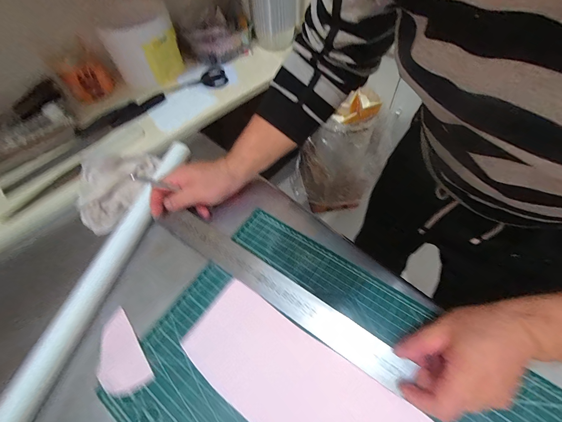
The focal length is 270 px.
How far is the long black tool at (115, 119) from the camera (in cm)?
54.5
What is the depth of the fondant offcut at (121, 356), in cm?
32.3
